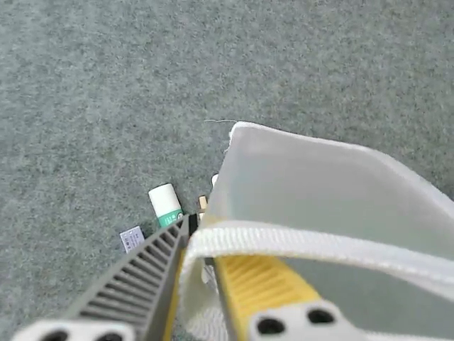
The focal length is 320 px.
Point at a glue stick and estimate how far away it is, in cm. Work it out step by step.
Pixel: (164, 204)
Endpoints: (153, 209), (178, 200)
Span in the image = √((178 - 153)² + (209 - 200)²) = 27 px
True span ≈ 2.0 cm
Depth = focal length × true span / span in the image = 320 × 2.0 / 27 = 23.7 cm
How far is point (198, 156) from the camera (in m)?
0.274
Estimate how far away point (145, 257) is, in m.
0.100
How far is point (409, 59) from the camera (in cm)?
34.7
